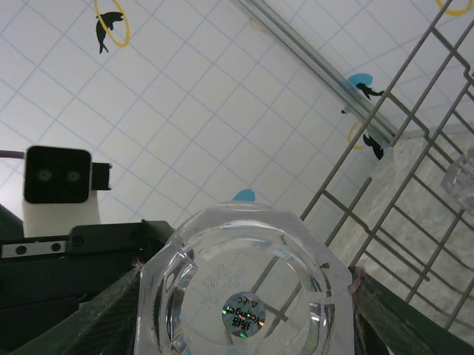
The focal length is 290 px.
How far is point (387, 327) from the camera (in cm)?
6.6
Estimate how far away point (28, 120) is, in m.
0.590
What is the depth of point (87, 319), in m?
0.062
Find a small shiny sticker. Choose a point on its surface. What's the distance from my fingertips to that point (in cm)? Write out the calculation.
Where the fingertips would meet: pixel (246, 283), depth: about 9.5 cm
Small shiny sticker: pixel (244, 310), depth: about 9.2 cm
Ahead = object depth - fingertip depth = 9.2 - 9.5 = -0.3 cm
Right of the fingertips: about 0.0 cm
Down from the fingertips: about 0.7 cm
Total distance = sqrt(ahead^2 + right^2 + down^2) = sqrt((-0.3)^2 + 0.0^2 + 0.7^2) = 0.8 cm
